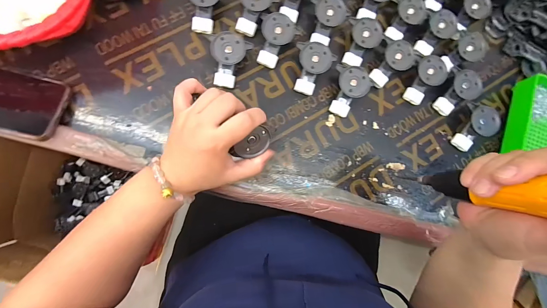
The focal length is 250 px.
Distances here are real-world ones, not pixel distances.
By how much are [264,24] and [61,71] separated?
0.885 ft

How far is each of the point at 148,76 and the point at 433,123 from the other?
1.369 feet

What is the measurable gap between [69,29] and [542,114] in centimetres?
66.5

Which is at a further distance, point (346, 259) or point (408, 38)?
point (408, 38)

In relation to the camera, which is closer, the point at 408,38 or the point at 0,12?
the point at 0,12

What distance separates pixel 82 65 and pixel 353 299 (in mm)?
423

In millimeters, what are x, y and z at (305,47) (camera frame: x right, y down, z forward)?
(43, -145, 339)

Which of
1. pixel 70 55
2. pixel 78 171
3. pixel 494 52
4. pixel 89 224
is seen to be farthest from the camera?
pixel 78 171

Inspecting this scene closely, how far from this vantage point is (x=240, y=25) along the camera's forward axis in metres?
0.347

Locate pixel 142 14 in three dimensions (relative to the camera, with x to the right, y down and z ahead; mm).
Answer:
(-180, -192, 342)

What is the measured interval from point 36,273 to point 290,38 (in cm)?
40.0

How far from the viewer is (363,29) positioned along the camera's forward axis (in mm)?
355

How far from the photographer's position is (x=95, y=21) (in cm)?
33.0

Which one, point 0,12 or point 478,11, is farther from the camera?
point 478,11

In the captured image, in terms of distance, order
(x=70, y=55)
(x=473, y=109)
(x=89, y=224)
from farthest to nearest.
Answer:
(x=473, y=109)
(x=70, y=55)
(x=89, y=224)

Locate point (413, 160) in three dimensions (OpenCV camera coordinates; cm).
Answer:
(21.0, 0.9, 37.4)

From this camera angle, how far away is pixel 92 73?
324mm

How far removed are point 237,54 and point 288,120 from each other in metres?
0.112

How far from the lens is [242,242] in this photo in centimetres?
38.4

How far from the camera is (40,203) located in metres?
0.651

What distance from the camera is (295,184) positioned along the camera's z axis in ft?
1.146

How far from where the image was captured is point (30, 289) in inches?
9.89

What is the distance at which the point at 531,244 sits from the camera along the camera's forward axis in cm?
18.9
